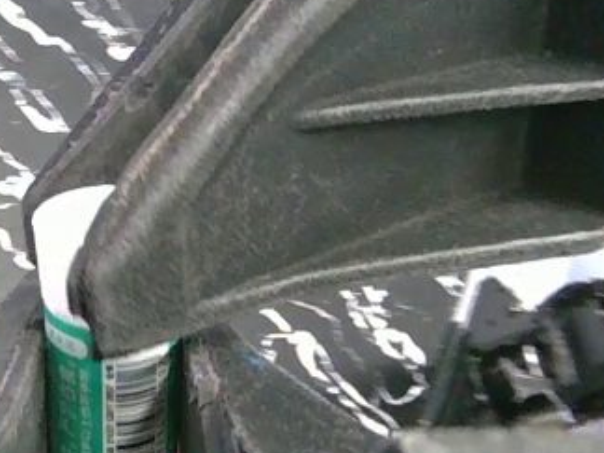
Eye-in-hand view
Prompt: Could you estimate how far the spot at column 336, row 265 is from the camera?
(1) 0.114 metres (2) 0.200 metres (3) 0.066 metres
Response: (1)

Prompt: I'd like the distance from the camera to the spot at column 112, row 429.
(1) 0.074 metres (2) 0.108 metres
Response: (2)

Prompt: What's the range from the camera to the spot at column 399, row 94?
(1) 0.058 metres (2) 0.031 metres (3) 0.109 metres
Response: (3)

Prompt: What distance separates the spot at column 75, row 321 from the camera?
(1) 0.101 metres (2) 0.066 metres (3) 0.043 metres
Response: (1)

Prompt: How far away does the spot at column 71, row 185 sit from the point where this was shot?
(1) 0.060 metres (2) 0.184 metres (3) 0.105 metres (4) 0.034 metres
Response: (3)

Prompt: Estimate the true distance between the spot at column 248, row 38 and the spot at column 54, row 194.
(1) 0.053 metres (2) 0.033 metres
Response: (2)

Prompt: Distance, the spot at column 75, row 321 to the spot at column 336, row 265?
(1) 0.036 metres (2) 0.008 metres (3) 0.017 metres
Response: (1)

